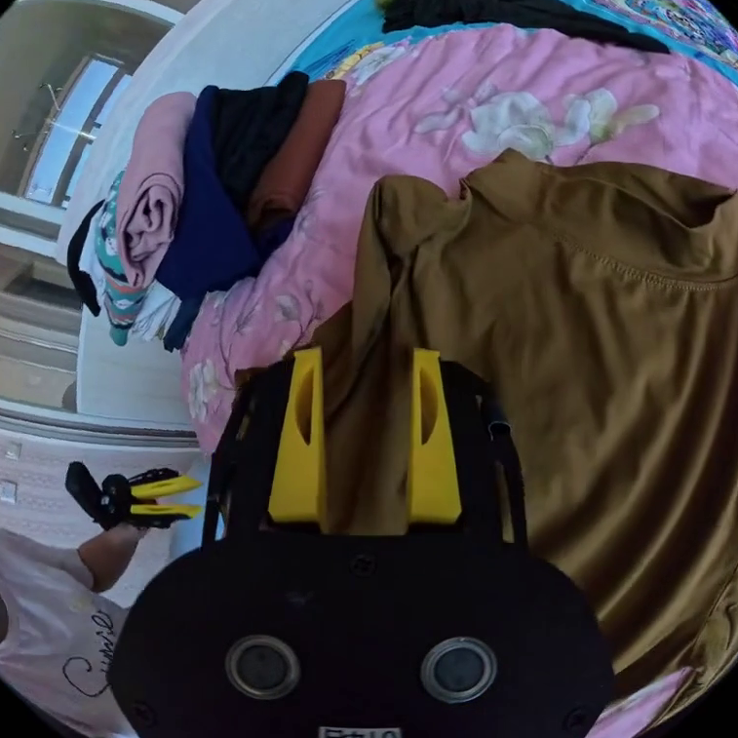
1. Tell me the distance from the camera to the spot at pixel column 580, row 223.
Roughly 13.9cm.
2. Depth of the spot at pixel column 406, row 141 from the viewer?
Roughly 25.2cm.
3. Give me the range from the camera to the spot at pixel column 530, row 178.
Roughly 16.4cm.
4. Determine the distance from the spot at pixel column 406, row 141 to the spot at pixel column 530, row 178.
Roughly 17.0cm.
5. Work out how far the spot at pixel column 239, row 135 is from the camera's viewpoint.
Roughly 30.0cm.
6. Which has more distance from the camera: the spot at pixel column 574, row 366 or the spot at pixel column 411, row 220?
The spot at pixel column 411, row 220.
7. Give me the range from the camera to the spot at pixel column 583, row 412.
Roughly 14.7cm.
